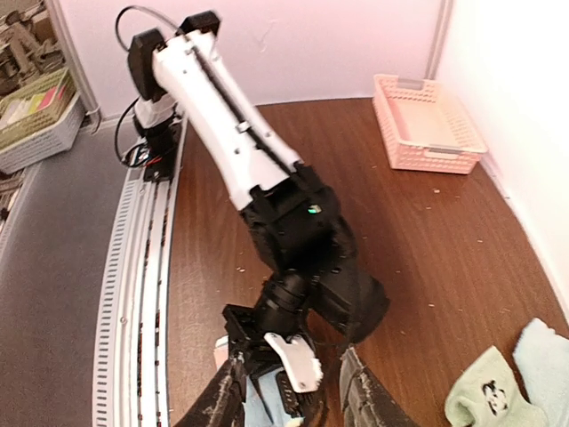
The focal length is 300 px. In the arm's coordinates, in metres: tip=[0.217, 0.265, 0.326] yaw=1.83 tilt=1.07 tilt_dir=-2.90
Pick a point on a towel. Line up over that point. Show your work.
Towel: at (484, 398)
Spot straight below the gripper: (288, 398)
Offset right in the picture ≈ 0.269 m
Offset up in the picture ≈ -0.034 m
Picture right, in the arm's axes = (cos(yaw), sin(yaw)) = (cos(1.83), sin(1.83)) = (-0.256, 0.967)
Picture up, in the arm's axes = (-sin(yaw), cos(yaw)) = (-0.967, -0.256)
Move = offset right × picture right + offset up × picture up = 0.269 × (-0.256, 0.967) + (-0.034) × (-0.967, -0.256) = (-0.036, 0.269) m
New position = tip + move = (0.217, 0.265) + (-0.036, 0.269) = (0.181, 0.534) m
Distance to move = √((-0.036)² + 0.269²) = 0.271 m
Lined up before moving (within 0.02 m)? 0.271 ≥ 0.02, so no
